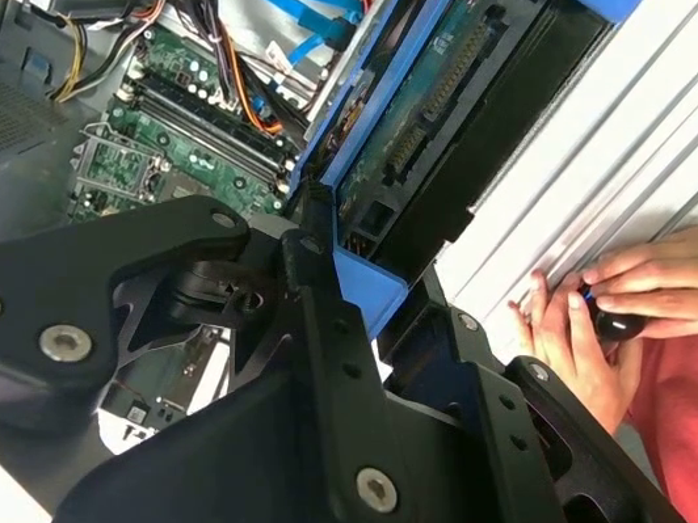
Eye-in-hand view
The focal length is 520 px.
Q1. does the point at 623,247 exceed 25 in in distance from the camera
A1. no

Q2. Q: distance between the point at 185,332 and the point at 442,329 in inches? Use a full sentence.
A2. A straight line from the point at 185,332 to the point at 442,329 would be 2.2 in long.

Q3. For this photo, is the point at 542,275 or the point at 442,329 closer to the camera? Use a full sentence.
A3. The point at 542,275 and the point at 442,329 differ in depth, and the closer of them is the point at 442,329.

